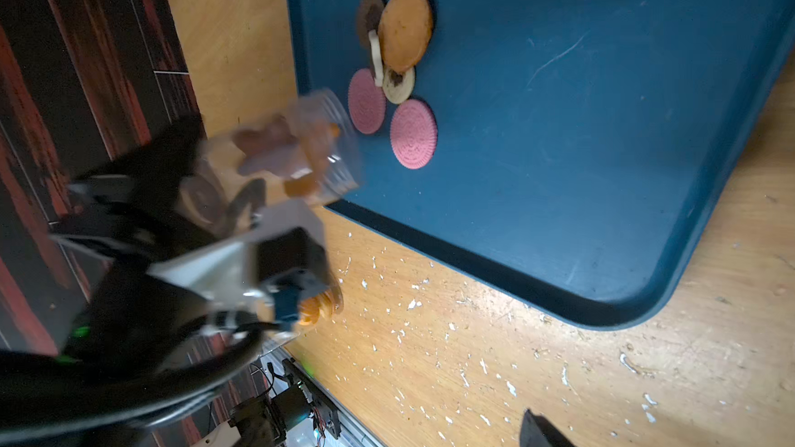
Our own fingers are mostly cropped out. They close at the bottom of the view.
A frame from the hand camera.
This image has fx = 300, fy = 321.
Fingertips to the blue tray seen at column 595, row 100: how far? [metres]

0.156 m.

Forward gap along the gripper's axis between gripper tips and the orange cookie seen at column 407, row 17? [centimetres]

16.7 cm.

